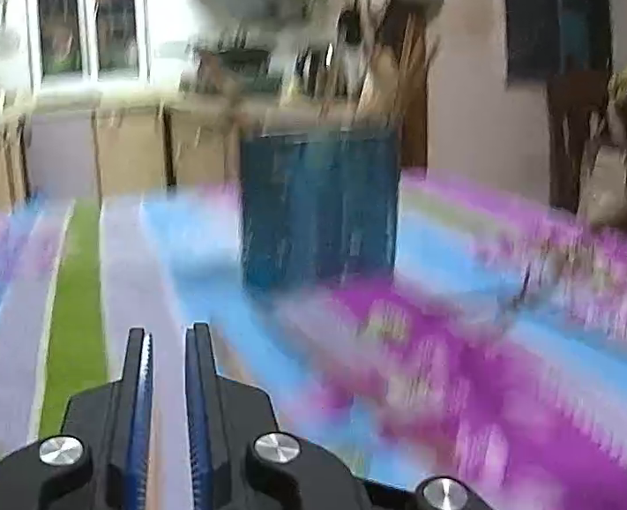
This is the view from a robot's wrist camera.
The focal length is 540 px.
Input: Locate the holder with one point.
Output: <317, 211>
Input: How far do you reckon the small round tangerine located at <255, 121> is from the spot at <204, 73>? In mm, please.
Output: This photo doesn't show any small round tangerine.
